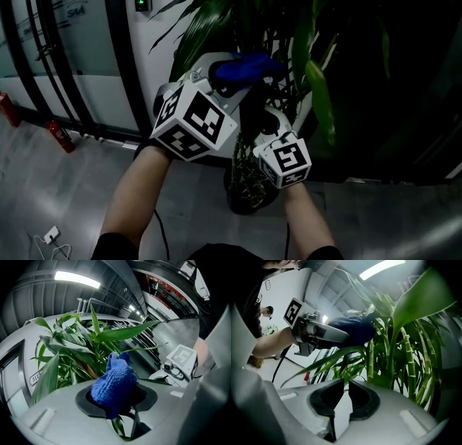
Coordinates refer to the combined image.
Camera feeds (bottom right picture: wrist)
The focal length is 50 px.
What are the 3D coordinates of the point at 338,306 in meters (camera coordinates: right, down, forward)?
(-0.328, -1.833, 1.759)

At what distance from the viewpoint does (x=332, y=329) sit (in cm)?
10.3

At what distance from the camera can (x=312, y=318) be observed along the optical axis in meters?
0.115

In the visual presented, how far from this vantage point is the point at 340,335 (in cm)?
11.0

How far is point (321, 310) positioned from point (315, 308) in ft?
1.038

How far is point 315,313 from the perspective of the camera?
128mm

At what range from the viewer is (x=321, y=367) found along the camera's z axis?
6.799 feet

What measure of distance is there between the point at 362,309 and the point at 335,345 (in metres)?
2.216

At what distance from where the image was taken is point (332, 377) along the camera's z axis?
122.1 centimetres

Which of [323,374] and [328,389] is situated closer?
[328,389]

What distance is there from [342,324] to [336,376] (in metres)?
0.238

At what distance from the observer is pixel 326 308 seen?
1981 mm

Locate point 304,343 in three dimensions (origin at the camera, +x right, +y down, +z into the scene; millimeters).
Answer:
(-111, -24, 123)

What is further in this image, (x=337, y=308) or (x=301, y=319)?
(x=337, y=308)

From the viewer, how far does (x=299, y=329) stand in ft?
0.282

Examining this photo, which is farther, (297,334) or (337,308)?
(337,308)

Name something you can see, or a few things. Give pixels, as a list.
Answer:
- long leaf [335,357]

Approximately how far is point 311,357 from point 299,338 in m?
4.717
